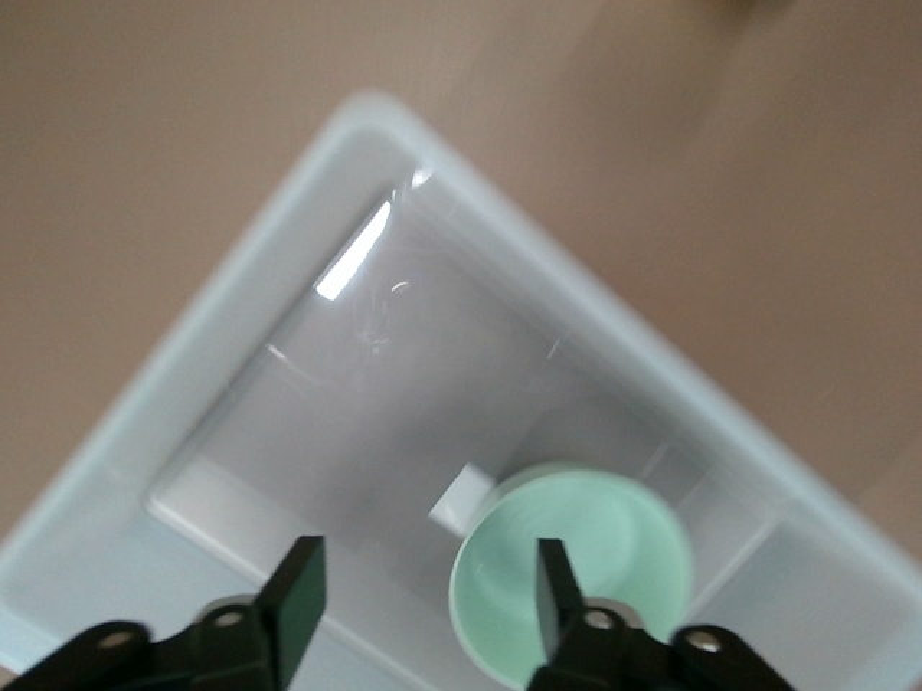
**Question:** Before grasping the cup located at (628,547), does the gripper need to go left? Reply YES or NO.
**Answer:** NO

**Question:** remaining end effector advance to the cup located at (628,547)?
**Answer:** In the gripper's forward direction, the gap from the tips to the cup located at (628,547) measures 155 mm.

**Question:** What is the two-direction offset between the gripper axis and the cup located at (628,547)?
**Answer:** The alignment correction needed for the cup located at (628,547) in gripper coordinates is 105 mm right and 66 mm down.

